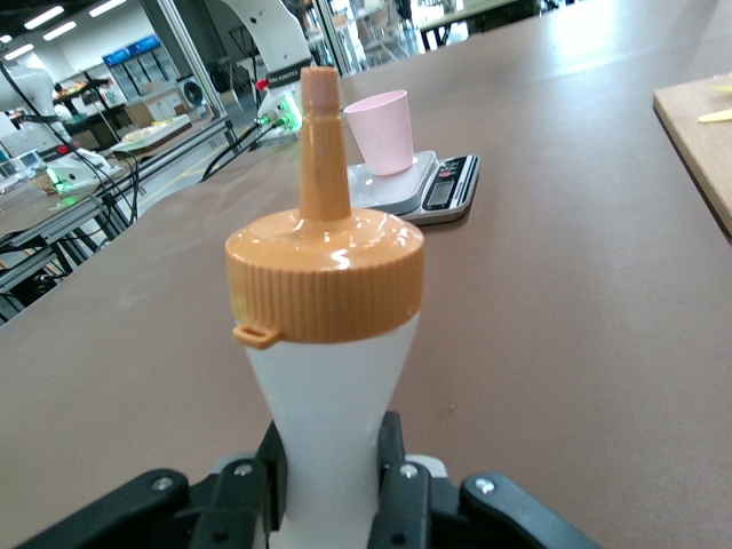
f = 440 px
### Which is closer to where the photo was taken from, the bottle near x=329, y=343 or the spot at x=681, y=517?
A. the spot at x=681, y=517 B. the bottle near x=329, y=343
B

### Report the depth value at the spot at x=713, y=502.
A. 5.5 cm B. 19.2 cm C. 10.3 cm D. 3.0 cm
B

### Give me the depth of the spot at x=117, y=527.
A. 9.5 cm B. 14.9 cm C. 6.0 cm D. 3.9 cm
A

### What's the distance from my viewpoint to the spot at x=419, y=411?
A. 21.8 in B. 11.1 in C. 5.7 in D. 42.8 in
B

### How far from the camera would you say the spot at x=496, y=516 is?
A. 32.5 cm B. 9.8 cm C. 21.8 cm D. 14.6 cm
B

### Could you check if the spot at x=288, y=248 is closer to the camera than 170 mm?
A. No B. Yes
B

